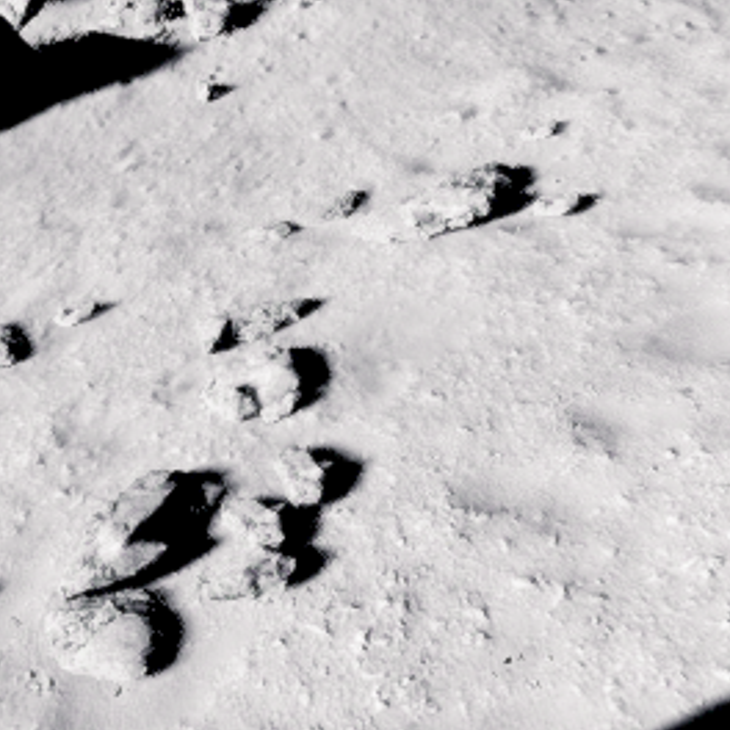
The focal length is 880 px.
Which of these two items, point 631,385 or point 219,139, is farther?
point 219,139

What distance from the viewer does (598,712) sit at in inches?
187

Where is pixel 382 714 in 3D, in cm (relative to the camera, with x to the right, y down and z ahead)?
(10, 207, 505)

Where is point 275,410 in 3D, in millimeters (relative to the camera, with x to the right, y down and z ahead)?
(-811, 434, 7909)

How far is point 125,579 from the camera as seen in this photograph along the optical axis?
6.56 m

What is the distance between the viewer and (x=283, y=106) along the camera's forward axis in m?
15.4

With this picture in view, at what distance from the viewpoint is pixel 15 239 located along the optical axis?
13.2 metres

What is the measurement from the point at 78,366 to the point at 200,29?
11382 mm

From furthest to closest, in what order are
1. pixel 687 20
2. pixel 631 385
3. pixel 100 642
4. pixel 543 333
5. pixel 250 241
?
pixel 687 20, pixel 250 241, pixel 543 333, pixel 631 385, pixel 100 642

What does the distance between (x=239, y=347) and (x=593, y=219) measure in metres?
4.06

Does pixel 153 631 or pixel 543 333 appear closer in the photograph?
pixel 153 631

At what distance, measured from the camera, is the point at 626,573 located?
18.1 feet

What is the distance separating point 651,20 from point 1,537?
1334 cm

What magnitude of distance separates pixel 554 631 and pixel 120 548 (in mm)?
3189

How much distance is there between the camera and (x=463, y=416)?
288 inches

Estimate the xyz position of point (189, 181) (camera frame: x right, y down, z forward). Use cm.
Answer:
(-269, -275, 1373)

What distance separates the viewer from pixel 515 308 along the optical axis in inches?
338

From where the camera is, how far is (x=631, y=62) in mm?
13905

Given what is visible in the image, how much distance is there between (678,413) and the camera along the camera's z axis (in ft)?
21.8

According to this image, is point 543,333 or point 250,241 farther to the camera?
point 250,241

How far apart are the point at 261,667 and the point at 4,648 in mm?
2090

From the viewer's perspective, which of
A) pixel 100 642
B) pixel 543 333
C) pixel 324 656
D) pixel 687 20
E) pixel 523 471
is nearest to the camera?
pixel 324 656

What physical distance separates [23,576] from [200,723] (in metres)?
2.39
